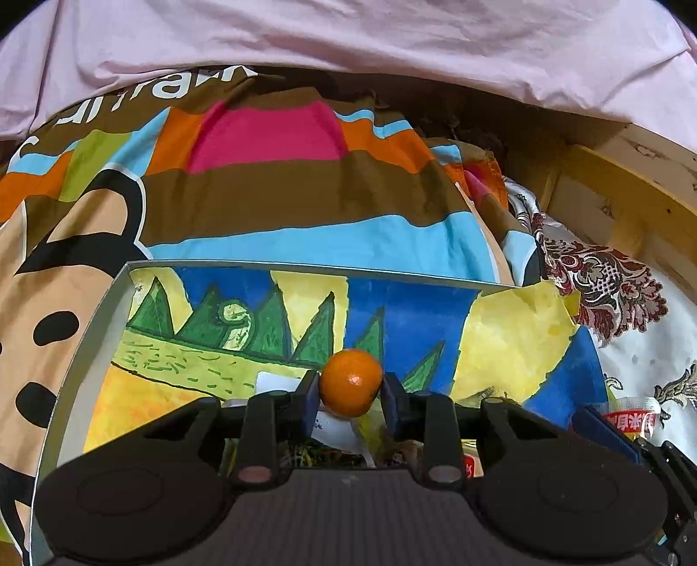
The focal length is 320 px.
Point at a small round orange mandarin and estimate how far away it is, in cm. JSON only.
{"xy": [351, 382], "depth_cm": 13.2}
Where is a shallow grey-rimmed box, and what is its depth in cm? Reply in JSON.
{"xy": [87, 344], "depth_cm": 16.4}
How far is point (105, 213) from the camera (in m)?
0.215
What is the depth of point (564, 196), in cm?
40.1
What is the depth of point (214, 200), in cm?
24.2
